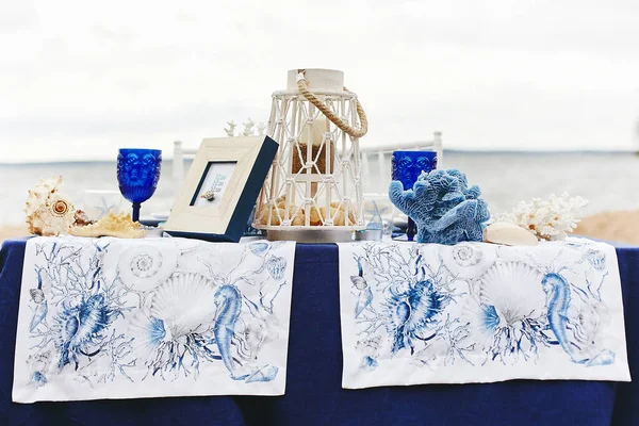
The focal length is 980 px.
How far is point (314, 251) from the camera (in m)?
1.707
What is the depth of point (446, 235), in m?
1.744
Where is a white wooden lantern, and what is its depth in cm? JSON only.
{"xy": [313, 161], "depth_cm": 178.7}
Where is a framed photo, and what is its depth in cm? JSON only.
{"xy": [222, 189], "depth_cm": 177.1}
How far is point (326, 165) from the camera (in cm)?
178.4
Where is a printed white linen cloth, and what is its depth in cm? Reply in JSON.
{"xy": [480, 313], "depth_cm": 171.6}
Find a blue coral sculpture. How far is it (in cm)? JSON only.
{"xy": [442, 207], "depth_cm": 173.5}
